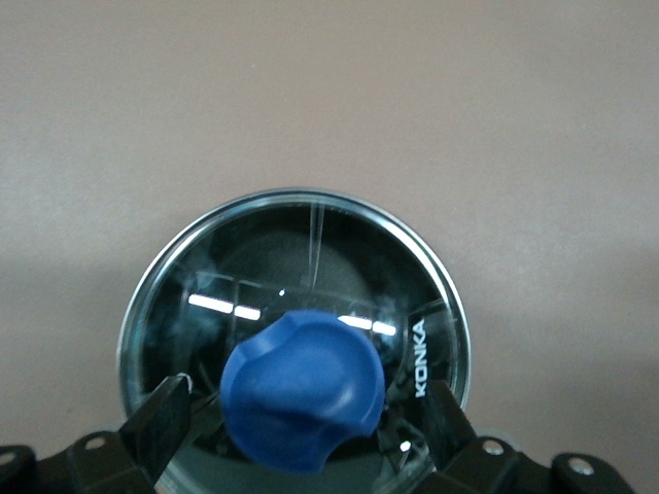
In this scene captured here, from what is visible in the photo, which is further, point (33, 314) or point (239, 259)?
point (33, 314)

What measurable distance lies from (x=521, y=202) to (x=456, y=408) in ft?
0.699

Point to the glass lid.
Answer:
(308, 248)

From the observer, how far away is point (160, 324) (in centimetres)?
19.5

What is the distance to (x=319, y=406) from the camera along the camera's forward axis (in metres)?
0.143

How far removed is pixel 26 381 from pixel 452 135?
0.341 m

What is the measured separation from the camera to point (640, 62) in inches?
11.96

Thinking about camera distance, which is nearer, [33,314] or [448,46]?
[33,314]

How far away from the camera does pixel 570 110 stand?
0.980 ft

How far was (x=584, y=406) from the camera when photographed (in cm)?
29.0

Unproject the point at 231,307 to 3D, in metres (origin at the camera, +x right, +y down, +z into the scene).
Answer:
(-0.054, 0.029, 0.210)

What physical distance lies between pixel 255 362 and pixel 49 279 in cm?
20.7

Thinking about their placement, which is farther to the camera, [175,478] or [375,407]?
[175,478]

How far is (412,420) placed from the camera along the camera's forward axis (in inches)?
7.67

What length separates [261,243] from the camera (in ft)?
0.700

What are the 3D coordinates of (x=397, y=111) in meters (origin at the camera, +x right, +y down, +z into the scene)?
(0.048, -0.102, 0.290)

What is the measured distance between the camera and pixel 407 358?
20.1 cm

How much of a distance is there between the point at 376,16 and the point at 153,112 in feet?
0.574
